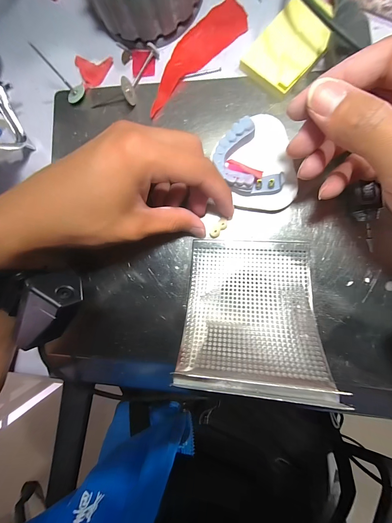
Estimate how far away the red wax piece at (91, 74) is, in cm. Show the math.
Opposite edges: (74, 63), (113, 63)
Physical size: about 3.8 cm
Size in the image = 113 - 74 = 39 px
Focal length: about 220 px
Depth = focal length * physical size / size in the image = 220 * 3.8 / 39 = 21.4 cm
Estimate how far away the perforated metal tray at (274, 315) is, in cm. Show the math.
Opposite edges: (173, 385), (336, 385)
Physical size: about 12.6 cm
Size in the image = 336 - 173 = 163 px
Depth = focal length * physical size / size in the image = 220 * 12.6 / 163 = 17.0 cm
